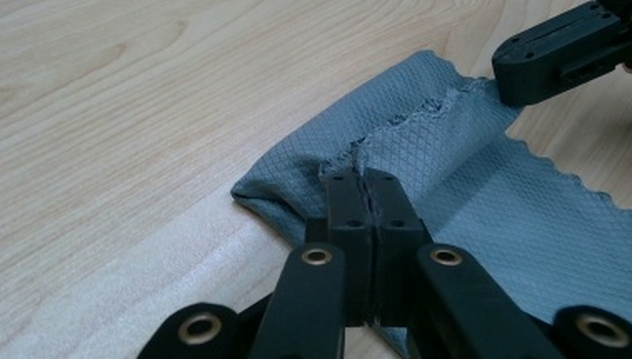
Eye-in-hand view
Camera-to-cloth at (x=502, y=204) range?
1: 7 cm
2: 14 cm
2

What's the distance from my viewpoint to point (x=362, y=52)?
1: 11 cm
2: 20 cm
2

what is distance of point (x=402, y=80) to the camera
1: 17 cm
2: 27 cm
1

